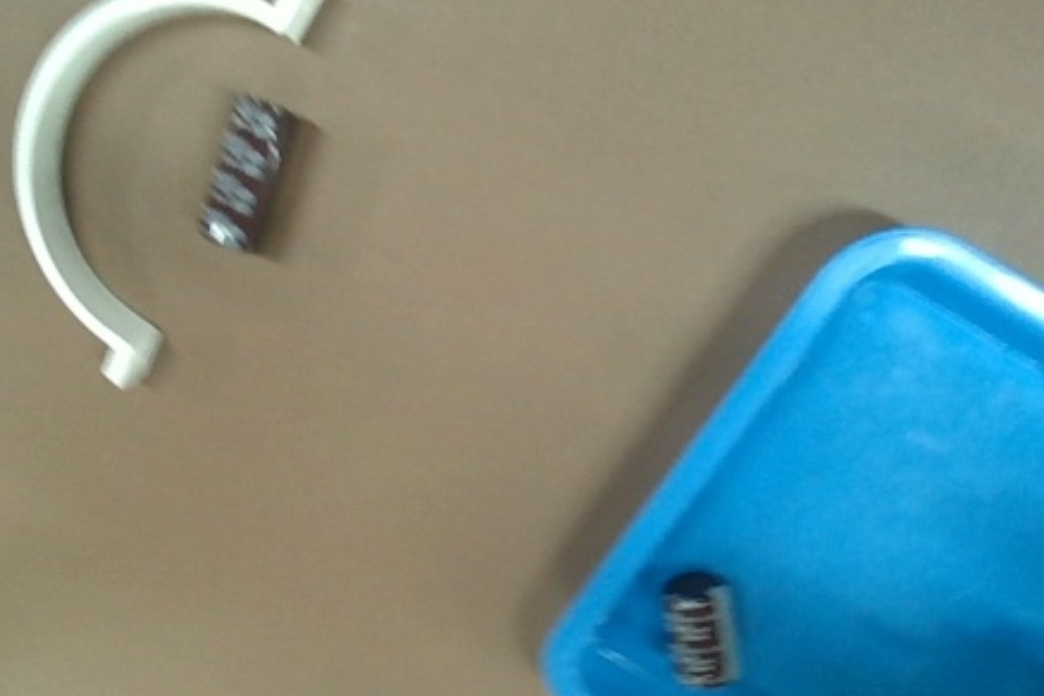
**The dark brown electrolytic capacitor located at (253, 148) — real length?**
6.2cm

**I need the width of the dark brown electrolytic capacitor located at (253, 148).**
2.7cm

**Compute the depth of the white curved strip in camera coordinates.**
39.3cm

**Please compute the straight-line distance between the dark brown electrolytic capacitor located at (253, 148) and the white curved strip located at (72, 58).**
9.1cm

